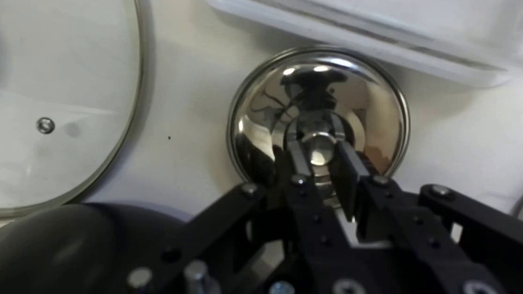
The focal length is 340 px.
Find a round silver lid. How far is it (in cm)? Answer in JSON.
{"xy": [320, 96], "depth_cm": 17.8}
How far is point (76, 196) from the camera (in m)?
0.233
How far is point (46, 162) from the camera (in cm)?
23.2
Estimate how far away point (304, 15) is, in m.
0.189
